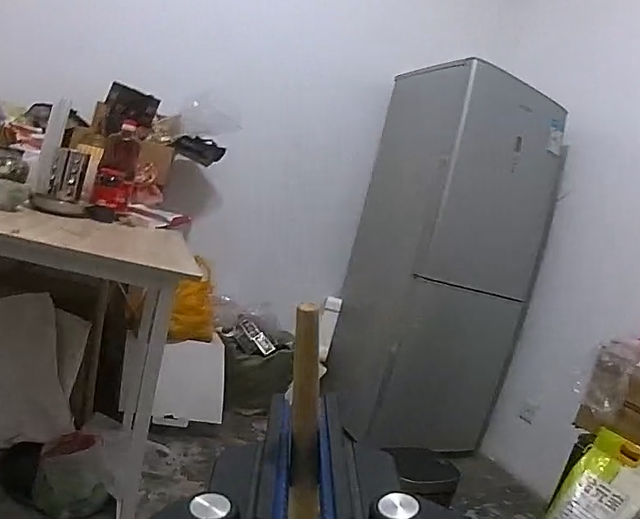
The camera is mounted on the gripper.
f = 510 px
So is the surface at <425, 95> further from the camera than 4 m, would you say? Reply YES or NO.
NO.
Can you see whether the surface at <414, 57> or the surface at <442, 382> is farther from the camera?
The surface at <414, 57>.
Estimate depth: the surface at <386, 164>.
2.31 m.
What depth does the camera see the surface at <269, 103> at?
2.23 m.
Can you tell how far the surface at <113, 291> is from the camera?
1.74 m.
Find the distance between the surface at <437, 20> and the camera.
2.45 m.
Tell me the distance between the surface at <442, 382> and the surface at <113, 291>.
1.37 m.
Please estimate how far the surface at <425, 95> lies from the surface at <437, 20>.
0.68 m.
